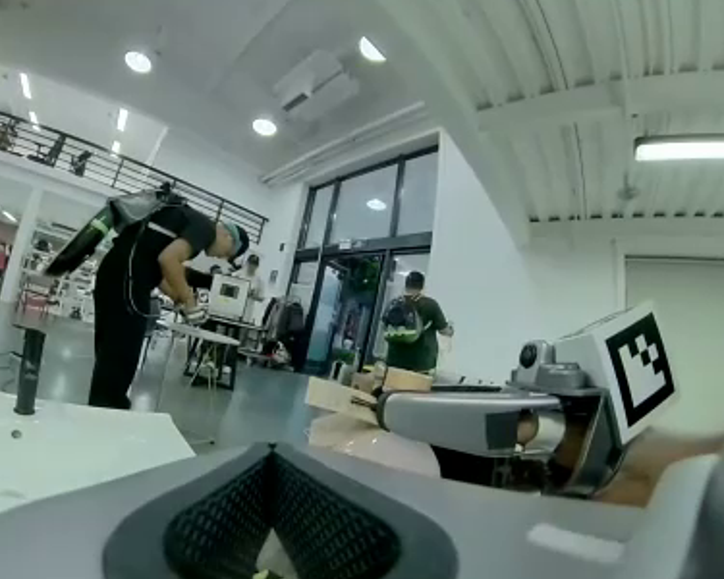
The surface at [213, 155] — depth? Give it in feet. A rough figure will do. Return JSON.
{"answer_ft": 20}
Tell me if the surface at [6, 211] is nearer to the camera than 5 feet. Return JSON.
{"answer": false}
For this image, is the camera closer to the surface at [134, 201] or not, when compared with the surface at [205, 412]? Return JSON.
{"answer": true}
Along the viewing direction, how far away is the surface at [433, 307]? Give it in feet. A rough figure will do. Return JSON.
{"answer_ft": 9}
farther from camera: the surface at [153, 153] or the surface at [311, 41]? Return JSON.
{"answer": "surface at [153, 153]"}
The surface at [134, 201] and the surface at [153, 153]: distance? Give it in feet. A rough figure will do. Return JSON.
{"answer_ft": 20}
